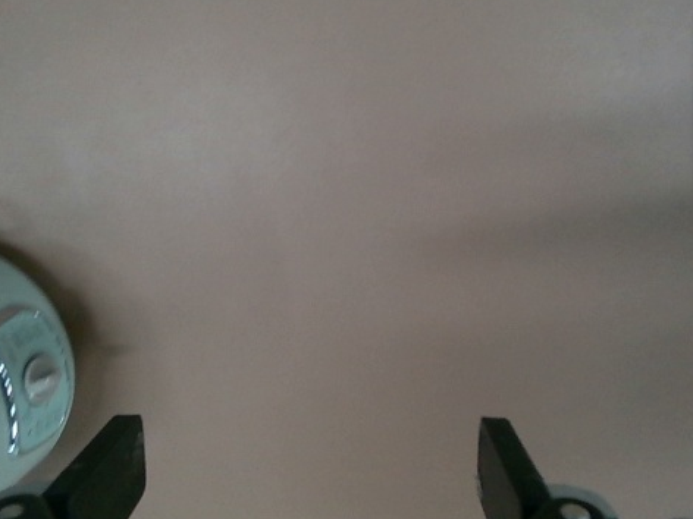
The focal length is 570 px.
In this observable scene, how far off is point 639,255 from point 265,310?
34.3cm

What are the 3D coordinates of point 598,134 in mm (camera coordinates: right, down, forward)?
(217, -108, 484)

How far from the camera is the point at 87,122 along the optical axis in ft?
1.680

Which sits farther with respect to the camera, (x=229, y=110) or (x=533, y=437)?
(x=533, y=437)

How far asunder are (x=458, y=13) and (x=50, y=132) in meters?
0.381

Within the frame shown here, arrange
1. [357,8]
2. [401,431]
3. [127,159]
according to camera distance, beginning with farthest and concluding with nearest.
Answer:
[401,431] → [127,159] → [357,8]

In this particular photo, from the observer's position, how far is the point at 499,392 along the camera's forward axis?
0.541 m

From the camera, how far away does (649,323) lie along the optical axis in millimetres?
517

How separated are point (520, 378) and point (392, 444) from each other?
0.453ft

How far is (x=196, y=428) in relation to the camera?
0.571 meters

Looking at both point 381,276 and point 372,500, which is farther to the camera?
point 372,500

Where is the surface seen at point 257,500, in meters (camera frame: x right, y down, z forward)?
(-0.090, 0.243, 0.584)

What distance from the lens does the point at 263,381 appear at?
0.555 meters

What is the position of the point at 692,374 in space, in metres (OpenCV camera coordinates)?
(0.318, 0.106, 0.525)

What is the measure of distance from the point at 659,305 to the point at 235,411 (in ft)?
1.342

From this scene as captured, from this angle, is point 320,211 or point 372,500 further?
point 372,500

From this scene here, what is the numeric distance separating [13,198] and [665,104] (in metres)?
0.594

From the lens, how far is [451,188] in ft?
1.649

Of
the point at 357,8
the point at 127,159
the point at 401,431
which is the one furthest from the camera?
the point at 401,431

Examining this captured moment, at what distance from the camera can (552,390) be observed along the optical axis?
537mm

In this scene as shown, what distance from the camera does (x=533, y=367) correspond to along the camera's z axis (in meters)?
0.533

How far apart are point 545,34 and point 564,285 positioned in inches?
8.65

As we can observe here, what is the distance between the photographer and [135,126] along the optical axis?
0.510 meters
